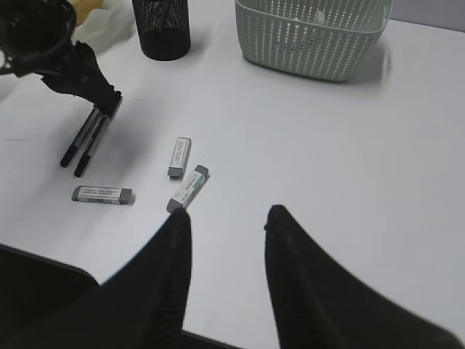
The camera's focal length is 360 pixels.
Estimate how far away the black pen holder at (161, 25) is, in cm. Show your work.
True span ≈ 7.1 cm
Edges: (138, 31), (188, 27)
Span in pixels = √((188 − 138)² + (31 − 27)²) = 50 px
Depth = focal length × true span / span in pixels = 360 × 7.1 / 50 = 51.1 cm
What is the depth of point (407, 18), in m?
0.612
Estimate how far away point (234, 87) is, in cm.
48.8
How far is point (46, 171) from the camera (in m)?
0.393
